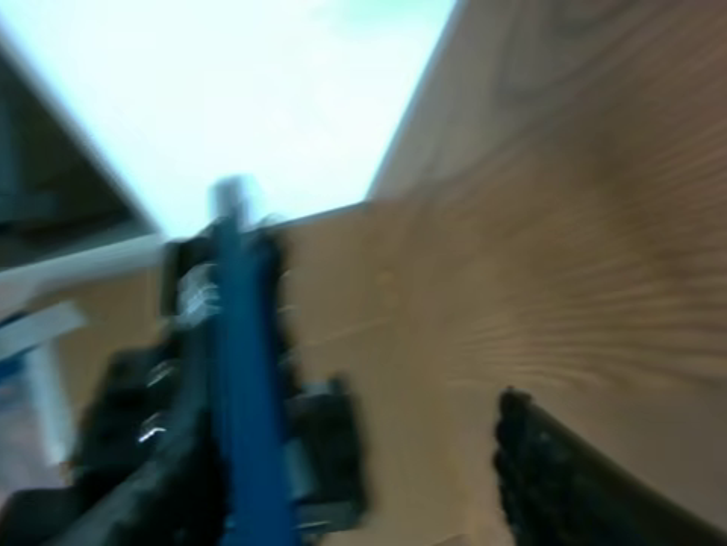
Is the phone seen at 252,396 or is the spot at pixel 3,472 the farther one from the camera? Answer: the spot at pixel 3,472
i need the depth for the spot at pixel 270,486
Roughly is fine. Answer: 86 millimeters
Find the real distance, not the image one, between the spot at pixel 697,293 and the phone seen at 252,396. Roughly is fine. Answer: 290 millimeters
